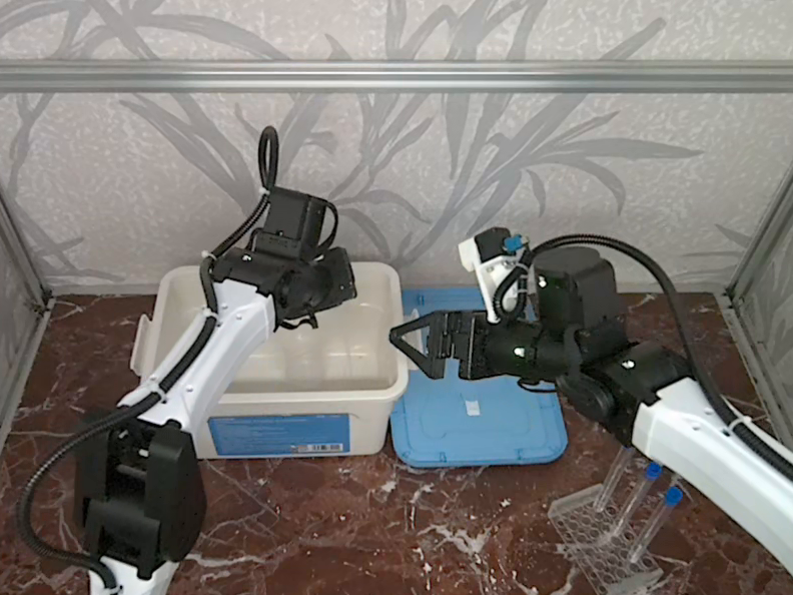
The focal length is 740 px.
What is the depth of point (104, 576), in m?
0.61
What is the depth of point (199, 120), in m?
1.04
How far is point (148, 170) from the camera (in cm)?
110.2
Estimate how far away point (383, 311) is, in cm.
104.0
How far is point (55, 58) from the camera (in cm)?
96.5
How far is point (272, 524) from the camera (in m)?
0.97
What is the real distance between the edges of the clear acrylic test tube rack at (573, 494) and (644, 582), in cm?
13.2
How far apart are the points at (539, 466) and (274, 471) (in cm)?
36.9
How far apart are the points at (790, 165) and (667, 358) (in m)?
0.69
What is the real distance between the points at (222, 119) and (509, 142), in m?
0.41
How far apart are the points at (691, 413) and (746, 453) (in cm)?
4.9
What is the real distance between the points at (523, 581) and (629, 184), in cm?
62.2
